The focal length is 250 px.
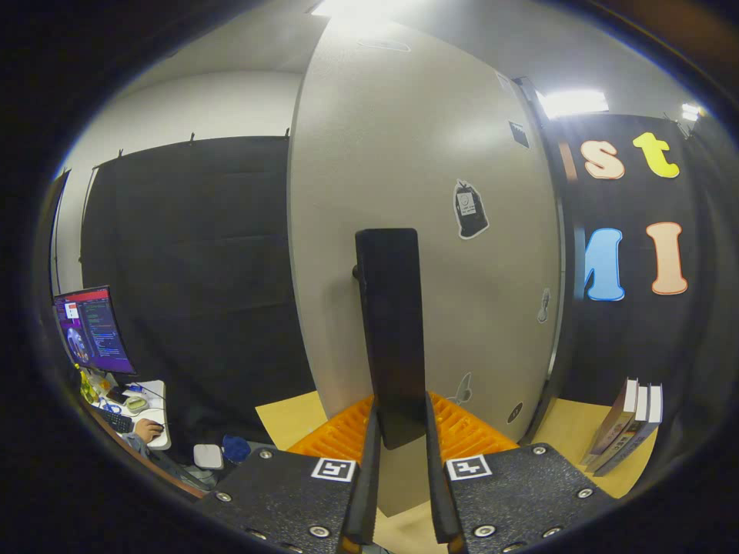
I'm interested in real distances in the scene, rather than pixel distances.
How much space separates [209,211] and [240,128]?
58.7cm

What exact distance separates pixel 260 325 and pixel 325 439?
1178mm

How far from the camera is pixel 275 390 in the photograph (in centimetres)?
112.4

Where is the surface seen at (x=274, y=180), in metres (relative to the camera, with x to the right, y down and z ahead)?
(-0.510, -0.573, 1.165)

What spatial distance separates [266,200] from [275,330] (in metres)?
0.739

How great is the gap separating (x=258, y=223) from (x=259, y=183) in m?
0.242

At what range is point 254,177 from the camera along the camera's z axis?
1.098 m

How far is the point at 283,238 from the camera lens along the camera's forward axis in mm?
1214

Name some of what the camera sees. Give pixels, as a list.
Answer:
- small white side desk (152, 412)
- counter (569, 431)
- lit monitor (93, 329)
- books (630, 428)
- pale cabinet door (438, 231)

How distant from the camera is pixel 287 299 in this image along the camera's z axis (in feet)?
4.003

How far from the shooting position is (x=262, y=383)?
3.577ft

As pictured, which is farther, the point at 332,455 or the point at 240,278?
the point at 240,278

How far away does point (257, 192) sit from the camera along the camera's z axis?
1119mm

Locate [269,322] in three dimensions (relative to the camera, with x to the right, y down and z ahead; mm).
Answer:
(-499, 249, 1154)

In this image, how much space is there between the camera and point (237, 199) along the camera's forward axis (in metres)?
1.061

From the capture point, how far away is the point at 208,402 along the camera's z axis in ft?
2.999
